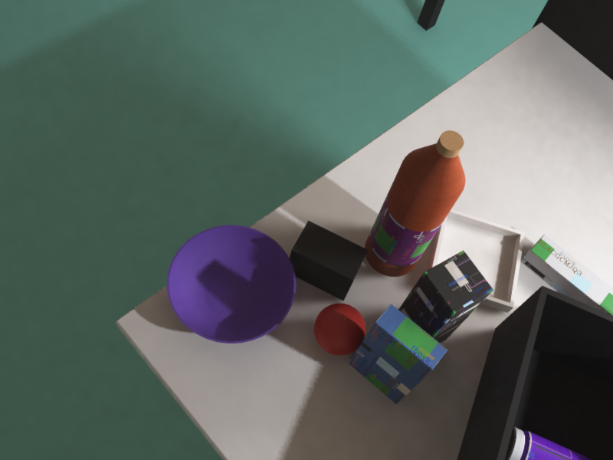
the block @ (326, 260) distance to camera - 98.9cm
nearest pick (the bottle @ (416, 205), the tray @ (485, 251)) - the bottle
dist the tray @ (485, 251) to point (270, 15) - 164.3cm
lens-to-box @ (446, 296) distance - 85.4cm
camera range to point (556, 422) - 100.0cm
